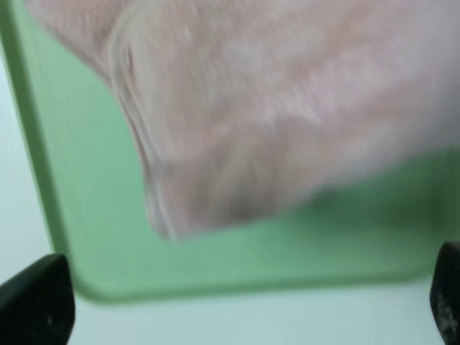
(1) quick one: wrist camera frame, up or down for the fingers to point at the towel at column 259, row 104
1. up 2. down
Solution: 1.
(2) Give me the side offset to the towel, measured from the fingertips.
Solution: right 1.3 centimetres
(3) So is the green tray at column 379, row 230 left of the fingers, or right of them?
1. left 2. right
Solution: 2.
(4) How far to go forward till I'm level with the towel?
1. 31.0 centimetres 2. 15.8 centimetres
Solution: 2.
